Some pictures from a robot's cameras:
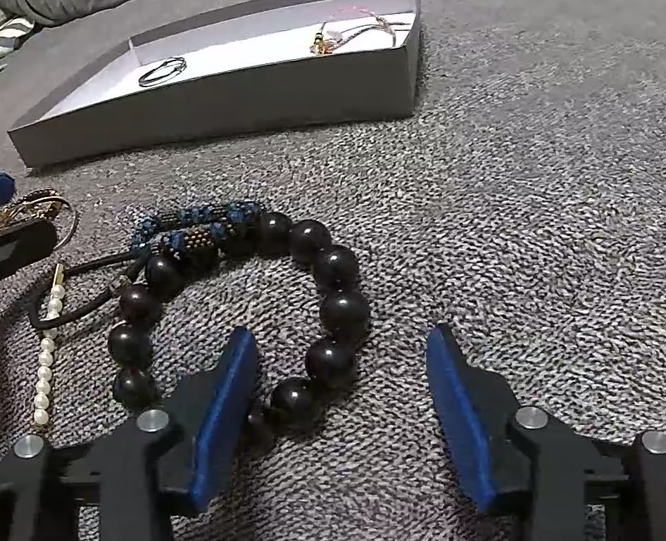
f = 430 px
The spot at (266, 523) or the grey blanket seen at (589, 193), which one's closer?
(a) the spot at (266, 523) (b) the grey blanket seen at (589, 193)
(a)
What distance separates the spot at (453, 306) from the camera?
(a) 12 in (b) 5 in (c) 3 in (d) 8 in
(b)
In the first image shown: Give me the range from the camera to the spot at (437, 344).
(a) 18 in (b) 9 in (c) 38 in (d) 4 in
(d)
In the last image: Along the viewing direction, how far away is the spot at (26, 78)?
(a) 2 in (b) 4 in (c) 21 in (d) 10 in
(c)
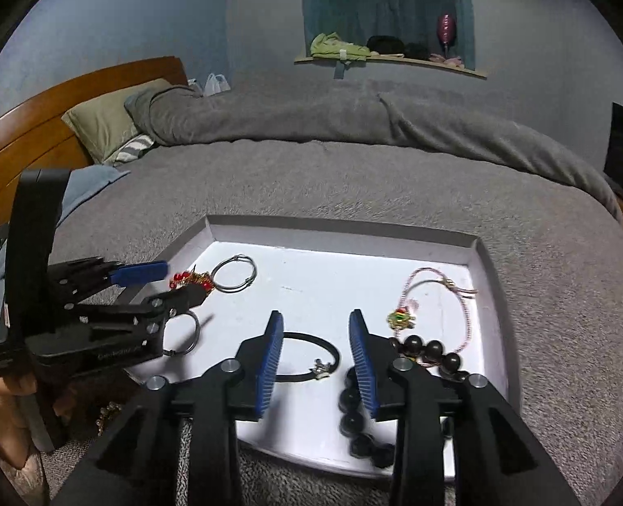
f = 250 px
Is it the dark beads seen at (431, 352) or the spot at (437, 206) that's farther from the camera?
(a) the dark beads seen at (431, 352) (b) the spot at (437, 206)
(b)
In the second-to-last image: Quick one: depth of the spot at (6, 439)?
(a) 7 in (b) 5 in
(b)
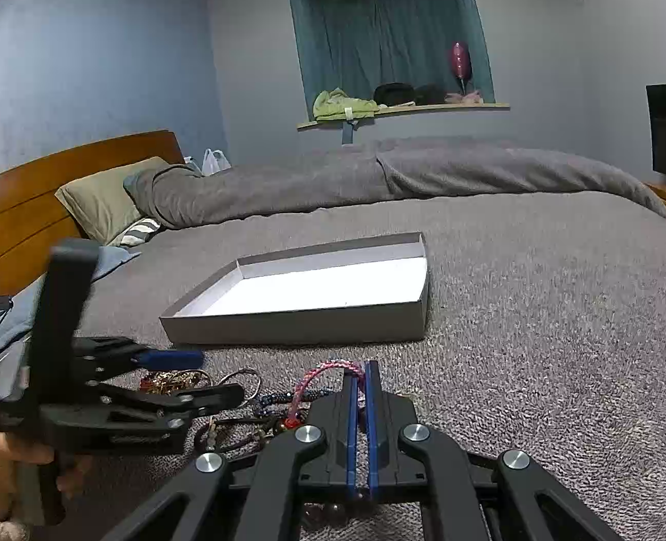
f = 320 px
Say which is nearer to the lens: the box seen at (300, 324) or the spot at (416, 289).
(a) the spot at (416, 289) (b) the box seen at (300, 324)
(b)
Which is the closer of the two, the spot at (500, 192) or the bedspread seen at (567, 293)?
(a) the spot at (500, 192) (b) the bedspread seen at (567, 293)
(b)
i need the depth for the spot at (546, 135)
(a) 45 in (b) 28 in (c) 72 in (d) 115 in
(c)
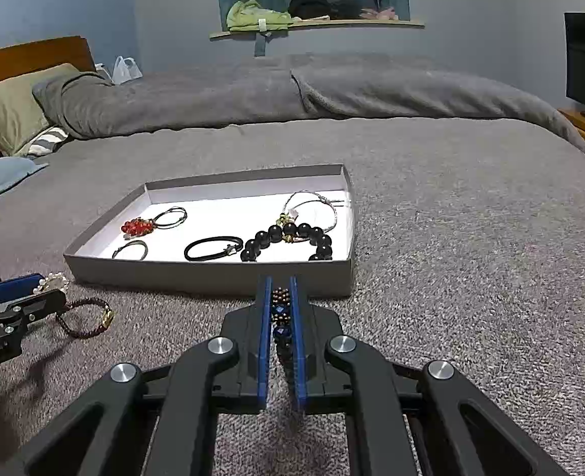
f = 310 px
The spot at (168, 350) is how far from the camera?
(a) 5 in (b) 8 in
(b)
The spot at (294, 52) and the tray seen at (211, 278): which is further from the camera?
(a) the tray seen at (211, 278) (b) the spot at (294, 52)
(b)
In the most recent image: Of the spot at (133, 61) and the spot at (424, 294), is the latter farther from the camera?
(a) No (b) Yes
(a)
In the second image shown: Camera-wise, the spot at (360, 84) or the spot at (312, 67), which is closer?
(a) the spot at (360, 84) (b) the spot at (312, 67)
(a)
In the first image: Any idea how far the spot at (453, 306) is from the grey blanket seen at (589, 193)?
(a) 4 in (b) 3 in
(b)
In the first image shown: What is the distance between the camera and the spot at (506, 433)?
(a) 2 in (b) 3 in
(b)
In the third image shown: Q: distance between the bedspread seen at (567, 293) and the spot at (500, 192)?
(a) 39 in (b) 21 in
(b)
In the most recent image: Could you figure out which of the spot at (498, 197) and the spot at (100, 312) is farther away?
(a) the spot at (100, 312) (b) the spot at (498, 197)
(b)
